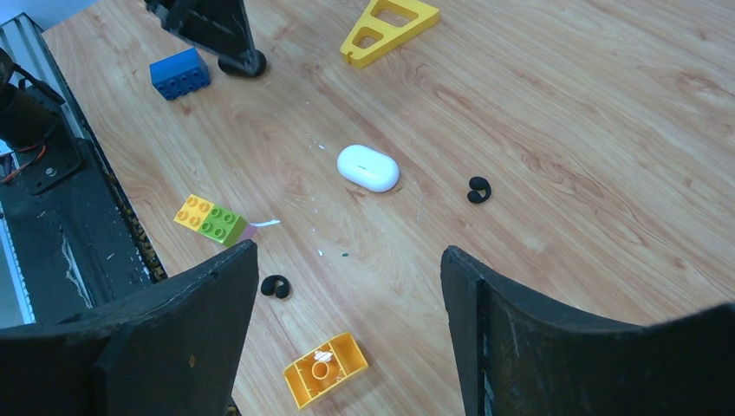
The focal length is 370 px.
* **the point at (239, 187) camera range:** 0.415 m
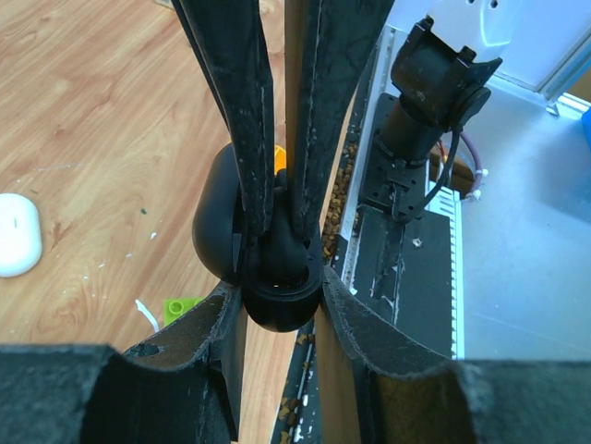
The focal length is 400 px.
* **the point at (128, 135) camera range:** 0.382 m
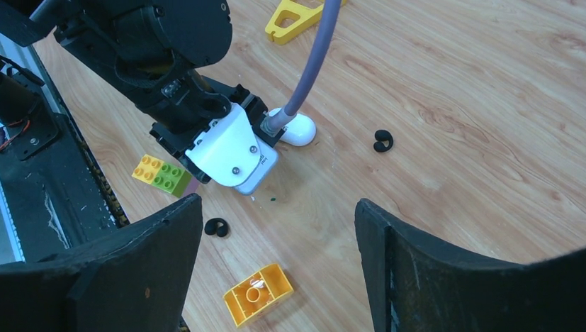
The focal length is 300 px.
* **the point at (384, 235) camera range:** 0.100 m
